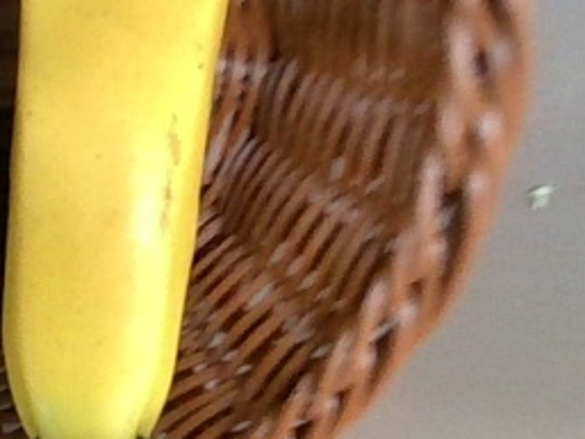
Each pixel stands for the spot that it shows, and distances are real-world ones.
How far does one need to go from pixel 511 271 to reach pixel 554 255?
1.2 centimetres

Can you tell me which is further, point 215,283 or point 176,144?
point 215,283

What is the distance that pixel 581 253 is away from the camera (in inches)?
9.87

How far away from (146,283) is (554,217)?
140mm

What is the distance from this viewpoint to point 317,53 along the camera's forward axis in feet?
0.58

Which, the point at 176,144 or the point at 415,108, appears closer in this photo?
the point at 176,144

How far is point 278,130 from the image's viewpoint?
0.615 feet

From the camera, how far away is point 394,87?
163 millimetres

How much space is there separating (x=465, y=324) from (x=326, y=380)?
0.09m

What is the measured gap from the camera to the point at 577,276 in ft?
0.83

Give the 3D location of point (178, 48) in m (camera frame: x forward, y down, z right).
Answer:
(0.130, -0.025, -0.017)

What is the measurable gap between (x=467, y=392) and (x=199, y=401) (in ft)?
0.34

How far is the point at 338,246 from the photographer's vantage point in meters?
0.17

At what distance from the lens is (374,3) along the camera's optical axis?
0.534 feet

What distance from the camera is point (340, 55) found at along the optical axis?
6.80 inches

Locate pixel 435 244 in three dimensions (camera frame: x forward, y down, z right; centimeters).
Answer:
(16.2, 0.4, 2.5)

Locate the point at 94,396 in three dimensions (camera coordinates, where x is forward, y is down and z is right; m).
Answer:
(0.140, 0.029, -0.032)

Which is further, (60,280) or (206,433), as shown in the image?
(206,433)

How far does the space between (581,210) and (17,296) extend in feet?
0.53

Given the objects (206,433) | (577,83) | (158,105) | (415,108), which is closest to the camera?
(158,105)

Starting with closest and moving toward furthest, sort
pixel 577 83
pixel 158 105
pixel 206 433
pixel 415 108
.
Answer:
pixel 158 105 → pixel 415 108 → pixel 206 433 → pixel 577 83

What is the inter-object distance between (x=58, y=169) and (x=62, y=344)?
28mm

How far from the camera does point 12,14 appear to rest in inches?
6.74
